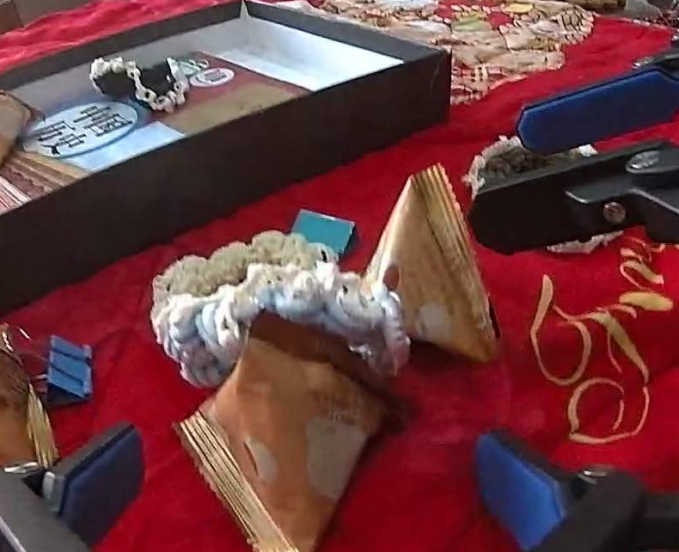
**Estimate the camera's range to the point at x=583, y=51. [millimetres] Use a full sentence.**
The point at x=583, y=51 appears at a camera distance of 450 millimetres.

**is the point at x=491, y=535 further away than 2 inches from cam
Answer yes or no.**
yes

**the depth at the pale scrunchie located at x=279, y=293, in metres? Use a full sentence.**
From the lens, the pale scrunchie located at x=279, y=293 is about 0.146 metres away.

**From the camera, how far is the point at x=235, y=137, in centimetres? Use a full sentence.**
The distance from the camera to the point at x=235, y=137 is 26.1 centimetres.

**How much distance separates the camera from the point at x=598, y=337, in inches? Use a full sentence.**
The point at x=598, y=337 has a depth from the camera of 7.7 inches.

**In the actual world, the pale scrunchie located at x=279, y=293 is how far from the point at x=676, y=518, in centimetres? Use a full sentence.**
A string stretched from the pale scrunchie located at x=279, y=293 to the point at x=676, y=518 would measure 9.6 centimetres.

